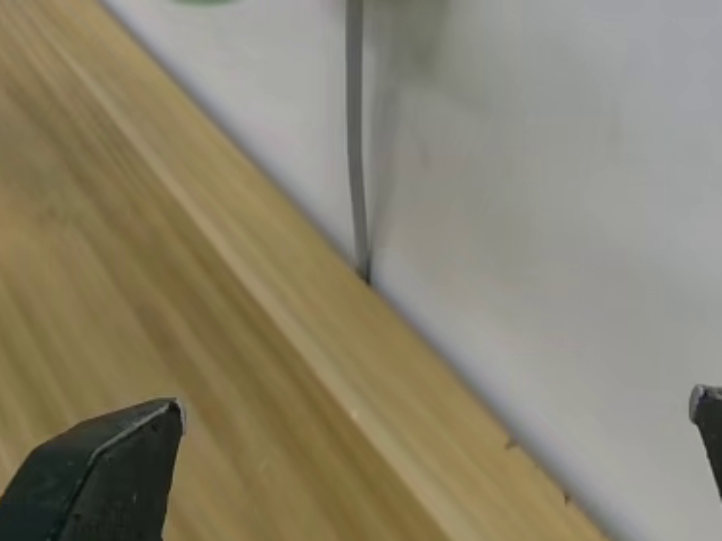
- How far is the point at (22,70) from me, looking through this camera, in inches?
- 24.9 in
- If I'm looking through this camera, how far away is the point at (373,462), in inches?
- 13.3 in
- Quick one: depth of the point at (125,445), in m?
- 0.084 m
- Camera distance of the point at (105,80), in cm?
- 61.3 cm
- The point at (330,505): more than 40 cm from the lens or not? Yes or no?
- no
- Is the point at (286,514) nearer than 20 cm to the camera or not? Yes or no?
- no
